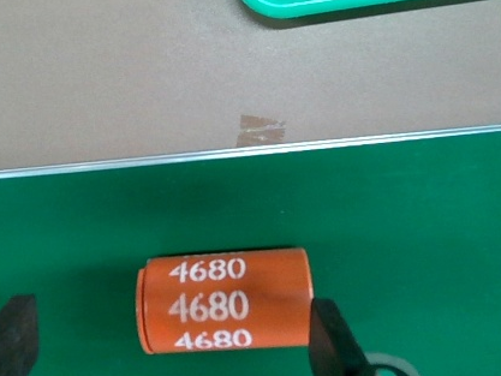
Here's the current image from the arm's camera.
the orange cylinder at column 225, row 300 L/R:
Right.
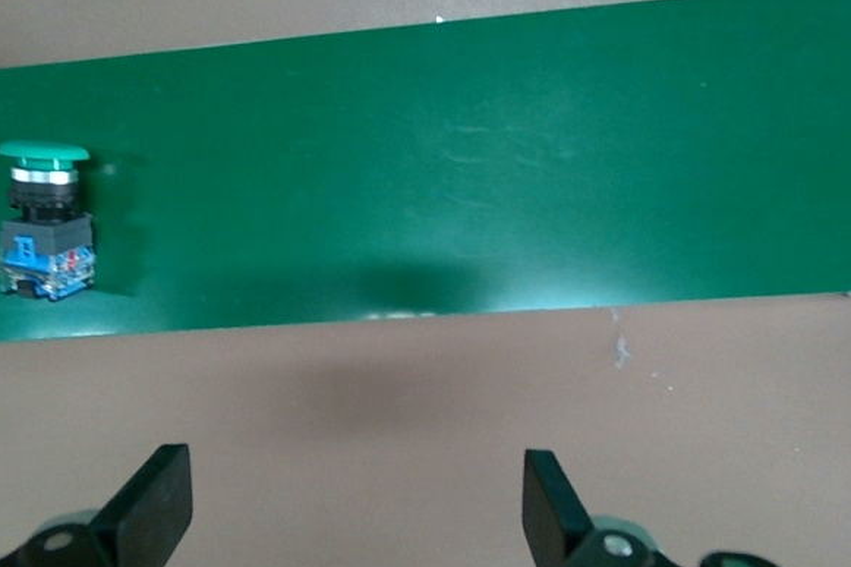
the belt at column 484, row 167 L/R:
Right.
